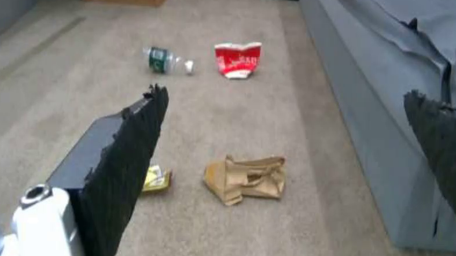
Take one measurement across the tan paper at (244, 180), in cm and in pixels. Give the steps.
True size: about 17.4 cm
Edges: (204, 180), (284, 180)
Size in the image = 284 - 204 = 80 px
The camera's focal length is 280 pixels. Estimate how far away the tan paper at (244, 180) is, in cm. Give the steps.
Distance from the camera = focal length * true size / size in the image = 280 * 17.4 / 80 = 60.9 cm
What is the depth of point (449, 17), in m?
0.47
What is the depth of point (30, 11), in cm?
131.9
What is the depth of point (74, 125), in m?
0.74
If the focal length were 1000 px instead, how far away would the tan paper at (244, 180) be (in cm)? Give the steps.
Distance from the camera = focal length * true size / size in the image = 1000 * 17.4 / 80 = 217.5 cm
